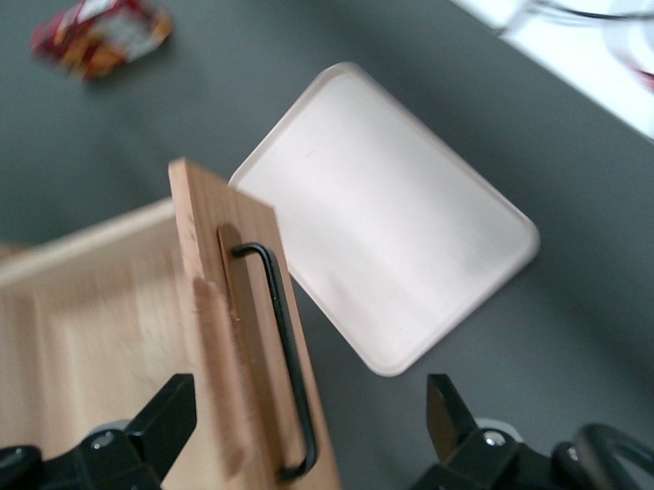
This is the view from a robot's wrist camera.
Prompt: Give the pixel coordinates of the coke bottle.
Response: I'd need a view that shows the coke bottle, and this one doesn't.

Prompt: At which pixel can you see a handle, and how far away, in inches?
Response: (289, 352), 8.8 inches

